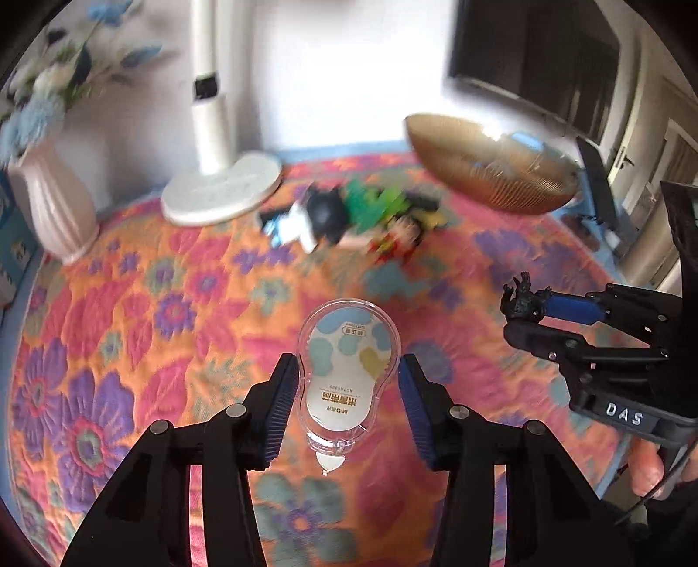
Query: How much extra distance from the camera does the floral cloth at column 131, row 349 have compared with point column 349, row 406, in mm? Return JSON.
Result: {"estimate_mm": 48}
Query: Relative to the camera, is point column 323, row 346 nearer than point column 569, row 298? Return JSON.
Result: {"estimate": true}
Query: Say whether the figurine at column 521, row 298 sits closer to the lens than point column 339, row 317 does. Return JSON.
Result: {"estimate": false}
